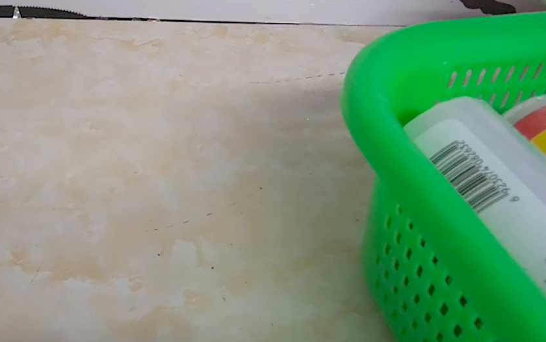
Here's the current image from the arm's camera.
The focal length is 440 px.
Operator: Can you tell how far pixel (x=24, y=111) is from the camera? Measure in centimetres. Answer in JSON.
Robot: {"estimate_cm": 25.7}
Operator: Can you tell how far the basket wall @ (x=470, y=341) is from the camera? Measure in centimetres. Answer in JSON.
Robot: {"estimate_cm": 15.7}
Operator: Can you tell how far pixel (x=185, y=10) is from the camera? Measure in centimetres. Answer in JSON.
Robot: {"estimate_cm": 41.9}
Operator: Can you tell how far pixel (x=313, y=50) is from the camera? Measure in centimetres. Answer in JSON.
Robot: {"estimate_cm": 38.8}
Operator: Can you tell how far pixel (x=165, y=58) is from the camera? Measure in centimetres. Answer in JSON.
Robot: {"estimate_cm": 33.5}
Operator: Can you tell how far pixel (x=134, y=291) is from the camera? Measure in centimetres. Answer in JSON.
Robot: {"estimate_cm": 18.9}
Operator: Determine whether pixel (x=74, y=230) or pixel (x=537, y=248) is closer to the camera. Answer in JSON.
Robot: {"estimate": "pixel (x=537, y=248)"}
